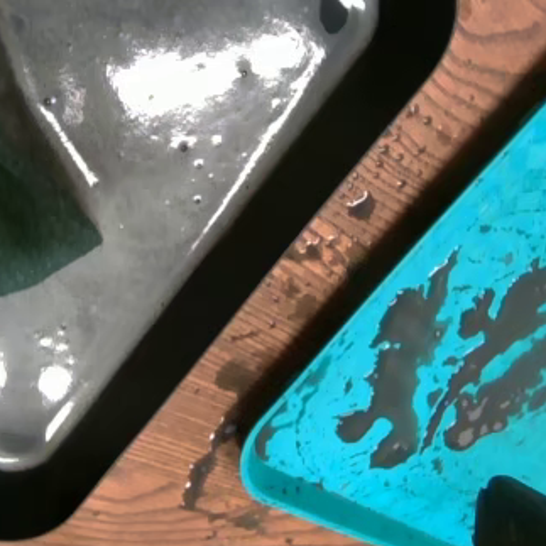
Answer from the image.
Input: Quick one: depth of the wet tray located at (2,389)? Roughly is fine.
Output: Approx. 0.23 m.
Input: In which direction and by how much should the end effector translate sideways to align with the teal tray located at (536,362)? Roughly is fine.
Output: Right 0.21 m.
Input: To center the gripper on the wet tray located at (2,389), go left or right?
Output: Left.
Input: Is the teal tray located at (536,362) still farther away than 0.5 m along the line the tool tip is pointing?
Output: No.
